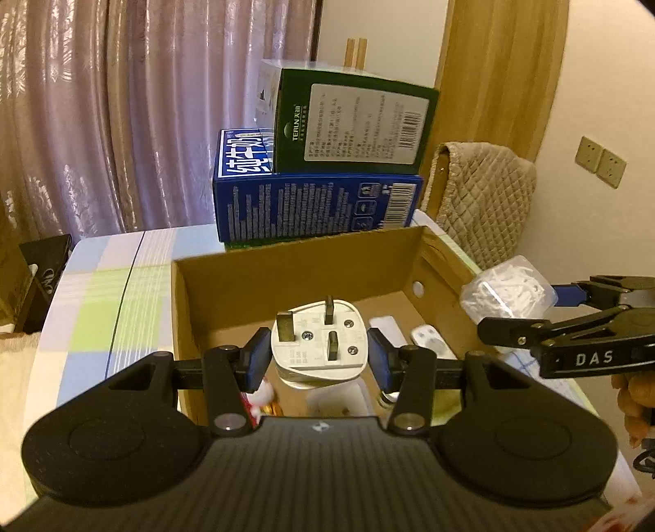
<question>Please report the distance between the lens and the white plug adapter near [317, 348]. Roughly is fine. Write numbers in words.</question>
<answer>one hundred forty-three millimetres</answer>
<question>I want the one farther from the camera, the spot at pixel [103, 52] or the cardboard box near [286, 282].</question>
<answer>the spot at pixel [103, 52]</answer>
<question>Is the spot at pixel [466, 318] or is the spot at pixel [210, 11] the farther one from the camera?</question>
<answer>the spot at pixel [210, 11]</answer>
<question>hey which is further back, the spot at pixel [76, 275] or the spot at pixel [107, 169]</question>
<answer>the spot at pixel [107, 169]</answer>
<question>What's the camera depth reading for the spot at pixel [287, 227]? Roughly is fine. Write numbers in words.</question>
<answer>three hundred ninety-three millimetres</answer>
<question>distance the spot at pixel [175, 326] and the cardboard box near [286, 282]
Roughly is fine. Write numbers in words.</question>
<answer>one hundred sixty-five millimetres</answer>
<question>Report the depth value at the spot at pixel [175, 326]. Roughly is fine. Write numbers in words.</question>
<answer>two hundred thirty-five millimetres</answer>
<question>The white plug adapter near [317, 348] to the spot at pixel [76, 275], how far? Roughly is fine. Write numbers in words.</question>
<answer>five hundred eleven millimetres</answer>
